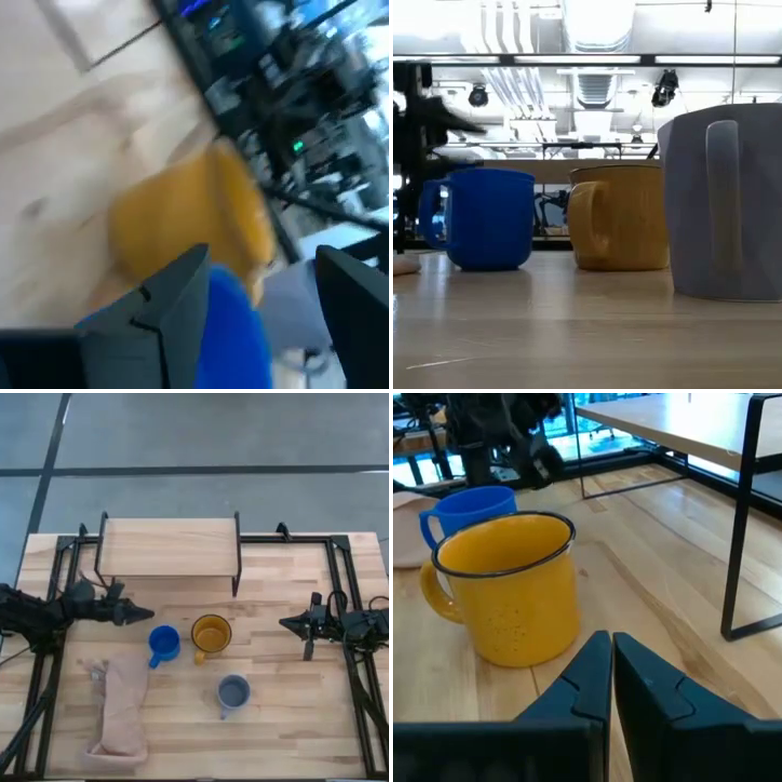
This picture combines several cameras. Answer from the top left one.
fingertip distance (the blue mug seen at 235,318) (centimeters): 20.2
